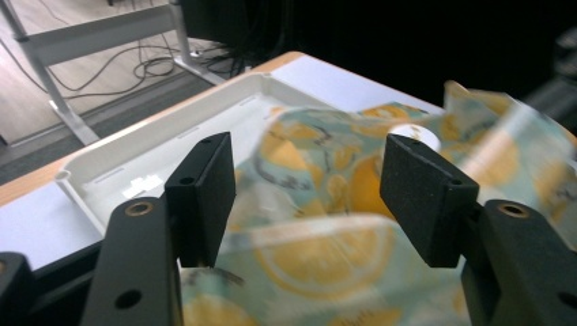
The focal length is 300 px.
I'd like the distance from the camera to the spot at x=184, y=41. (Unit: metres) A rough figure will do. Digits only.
1.82
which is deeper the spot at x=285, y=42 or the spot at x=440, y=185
spot at x=285, y=42
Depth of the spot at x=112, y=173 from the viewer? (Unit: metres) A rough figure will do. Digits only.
0.37
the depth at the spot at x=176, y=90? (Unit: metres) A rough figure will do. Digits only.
1.78
